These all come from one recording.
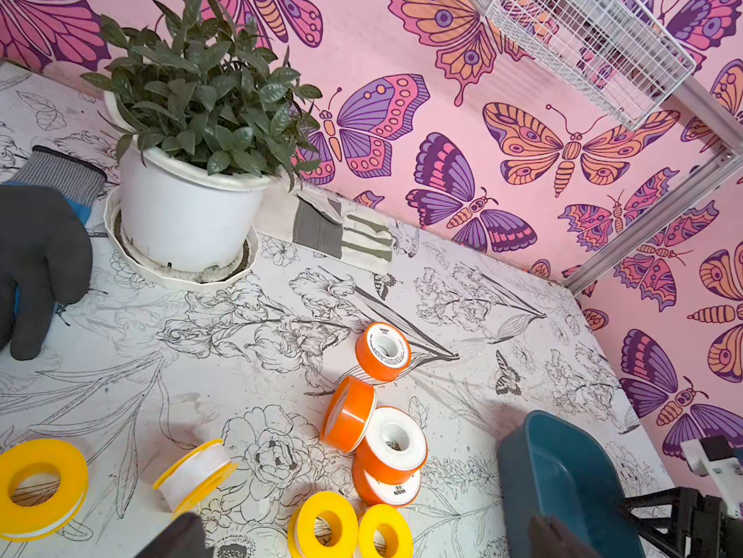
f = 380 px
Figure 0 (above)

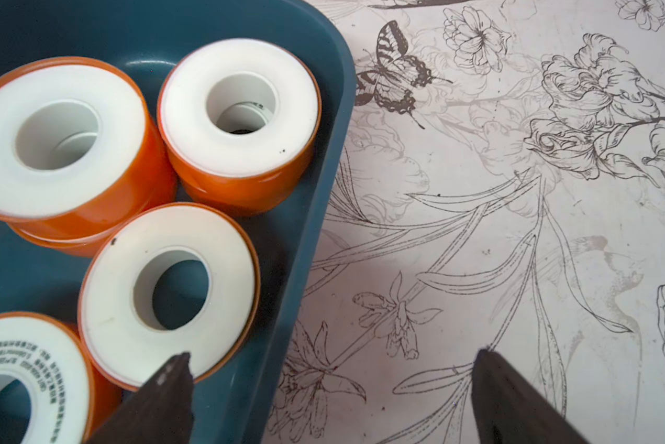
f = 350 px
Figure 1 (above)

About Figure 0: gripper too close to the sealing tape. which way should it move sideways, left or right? Right
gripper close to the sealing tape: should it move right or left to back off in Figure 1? Right
